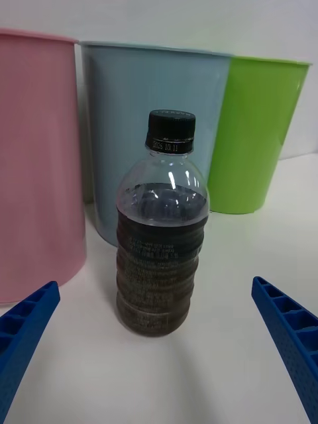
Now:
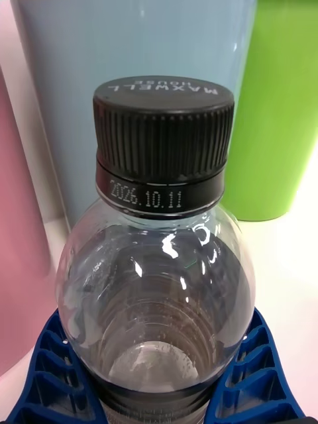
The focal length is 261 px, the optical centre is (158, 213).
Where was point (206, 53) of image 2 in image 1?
[197, 94]
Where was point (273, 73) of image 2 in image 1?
[244, 106]
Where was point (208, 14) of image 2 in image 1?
[198, 74]
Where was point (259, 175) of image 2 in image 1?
[235, 178]
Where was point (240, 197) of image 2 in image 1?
[221, 195]
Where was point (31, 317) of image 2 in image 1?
[71, 258]
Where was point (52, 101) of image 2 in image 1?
[100, 115]
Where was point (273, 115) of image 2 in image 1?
[244, 134]
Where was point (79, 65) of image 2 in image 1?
[123, 96]
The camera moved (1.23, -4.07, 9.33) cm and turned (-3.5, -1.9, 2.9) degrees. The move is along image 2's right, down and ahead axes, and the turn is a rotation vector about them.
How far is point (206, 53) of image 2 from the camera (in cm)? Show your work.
Same point in image 1: (197, 94)
Lens distortion: small
Corrected for the turn = (197, 94) rotated by (3.5, 1.9, -2.9) degrees = (201, 71)
Parallax in y = 71 - 53 = 18 px
Pixels from centre = 71 - 213 = -142 px
Depth = (focal length * move down - pixels from centre * move ahead) / parallax = (261 * (-4.07) - (-142) * 9.33) / 18 = (-1062.27 - (-1324.86)) / 18 = 262.59 / 18 = 14.6 cm
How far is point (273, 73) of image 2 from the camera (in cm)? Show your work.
Same point in image 1: (244, 106)
Lens distortion: small
Corrected for the turn = (244, 106) rotated by (3.5, 1.9, -2.9) degrees = (250, 81)
Parallax in x = 250 - 273 = -23 px
Pixels from centre = 250 - 158 = 92 px
Depth = (focal length * move right - pixels from centre * move ahead) / parallax = (261 * 1.23 - 92 * 9.33) / (-23) = (321.03 - 858.36) / (-23) = -537.33 / (-23) = 23.4 cm
